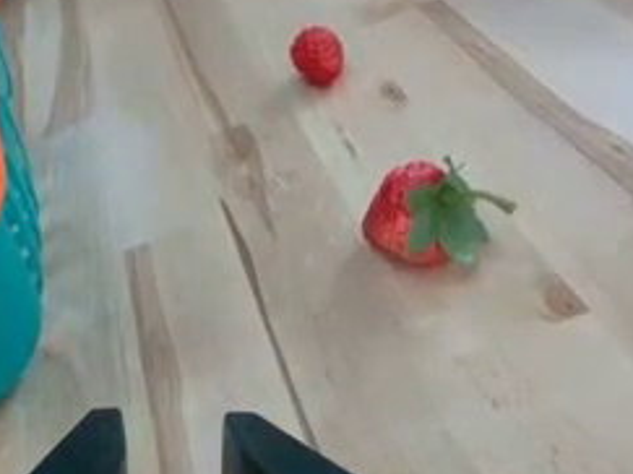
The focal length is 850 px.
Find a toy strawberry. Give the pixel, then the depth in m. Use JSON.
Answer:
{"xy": [425, 214], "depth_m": 0.283}

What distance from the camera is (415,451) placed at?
0.241 m

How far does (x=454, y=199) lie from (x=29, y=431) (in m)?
0.158

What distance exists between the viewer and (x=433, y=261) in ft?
0.967

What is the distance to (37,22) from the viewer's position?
1.942 ft

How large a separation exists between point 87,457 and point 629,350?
0.202 m

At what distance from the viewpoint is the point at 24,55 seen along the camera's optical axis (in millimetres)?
544

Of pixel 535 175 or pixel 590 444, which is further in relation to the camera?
pixel 535 175

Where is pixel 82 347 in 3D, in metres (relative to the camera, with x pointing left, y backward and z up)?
(0.086, -0.303, -0.041)

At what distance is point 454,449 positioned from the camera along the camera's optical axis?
0.786ft

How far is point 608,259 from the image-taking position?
284mm

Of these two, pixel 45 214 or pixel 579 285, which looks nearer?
pixel 579 285

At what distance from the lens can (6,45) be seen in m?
0.572

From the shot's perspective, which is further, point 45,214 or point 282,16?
point 282,16

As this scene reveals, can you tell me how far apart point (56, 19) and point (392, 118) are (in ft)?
1.025

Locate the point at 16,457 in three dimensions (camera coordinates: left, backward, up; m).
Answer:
(0.099, -0.267, -0.073)

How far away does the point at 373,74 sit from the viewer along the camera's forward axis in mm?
406

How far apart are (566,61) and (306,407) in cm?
19.5
